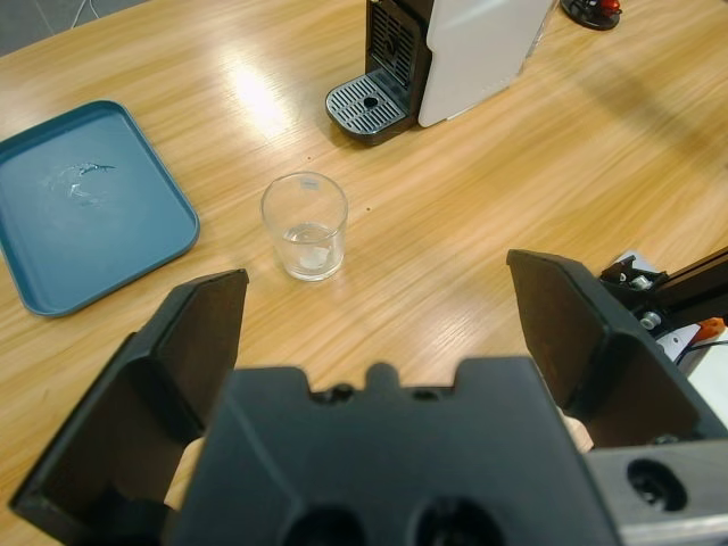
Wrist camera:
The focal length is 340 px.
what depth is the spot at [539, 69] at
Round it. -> 50 cm
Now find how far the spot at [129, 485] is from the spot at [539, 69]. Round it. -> 65 cm
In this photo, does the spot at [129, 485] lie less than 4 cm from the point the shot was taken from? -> no
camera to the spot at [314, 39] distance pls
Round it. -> 48 cm
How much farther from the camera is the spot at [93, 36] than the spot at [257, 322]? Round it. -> 12 cm
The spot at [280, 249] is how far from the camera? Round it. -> 30 cm
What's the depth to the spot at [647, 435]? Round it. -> 7 cm
